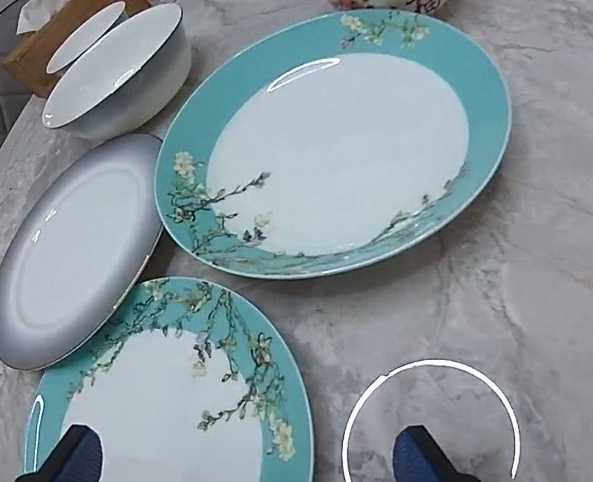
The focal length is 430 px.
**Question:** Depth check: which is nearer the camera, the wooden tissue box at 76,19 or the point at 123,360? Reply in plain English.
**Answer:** The point at 123,360 is closer to the camera.

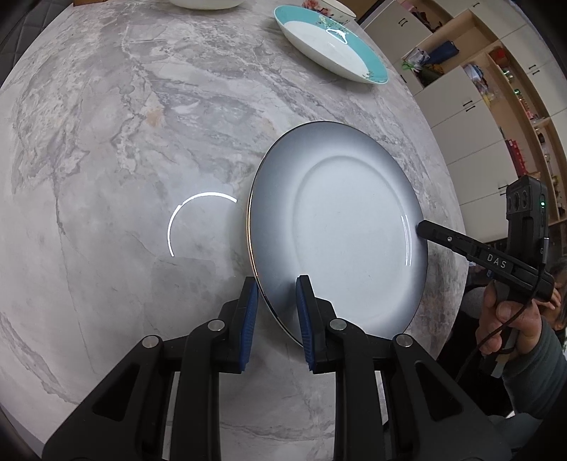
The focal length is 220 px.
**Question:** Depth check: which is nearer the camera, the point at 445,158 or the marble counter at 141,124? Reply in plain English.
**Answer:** The marble counter at 141,124 is closer to the camera.

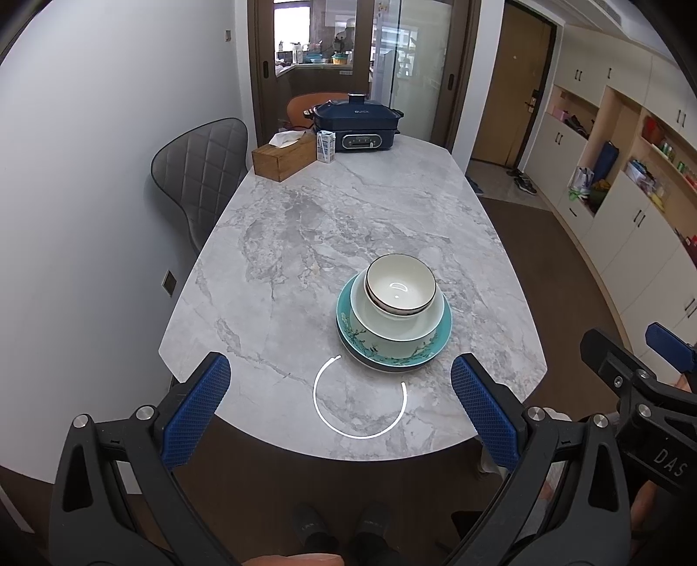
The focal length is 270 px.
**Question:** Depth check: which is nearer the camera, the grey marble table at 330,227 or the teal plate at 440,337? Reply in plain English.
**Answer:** The teal plate is closer to the camera.

